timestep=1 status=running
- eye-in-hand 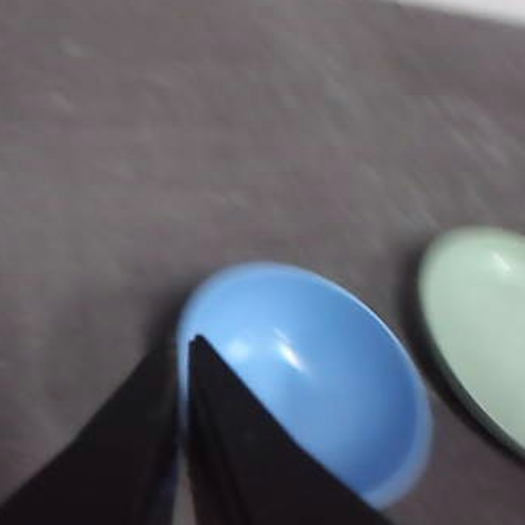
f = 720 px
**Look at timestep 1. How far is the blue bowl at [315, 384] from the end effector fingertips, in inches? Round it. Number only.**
12

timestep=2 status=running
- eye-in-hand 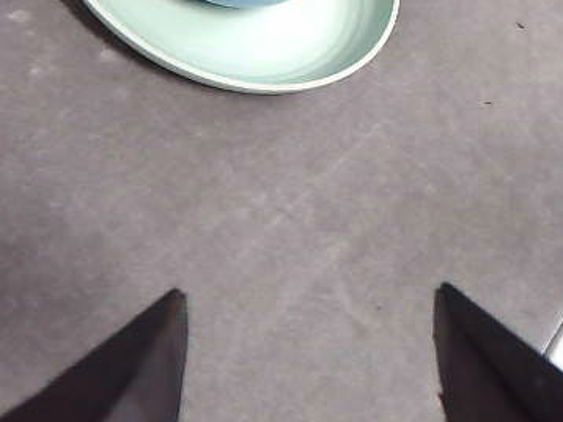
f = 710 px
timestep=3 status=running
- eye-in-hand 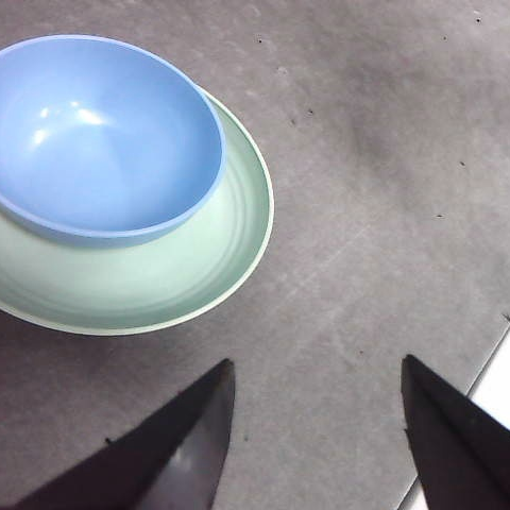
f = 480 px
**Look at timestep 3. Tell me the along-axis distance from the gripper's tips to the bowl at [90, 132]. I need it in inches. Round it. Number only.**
8

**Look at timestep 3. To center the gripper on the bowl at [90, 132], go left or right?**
left

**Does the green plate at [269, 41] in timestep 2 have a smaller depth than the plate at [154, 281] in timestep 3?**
no

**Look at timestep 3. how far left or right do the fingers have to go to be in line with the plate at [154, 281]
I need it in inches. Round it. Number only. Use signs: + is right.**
-4

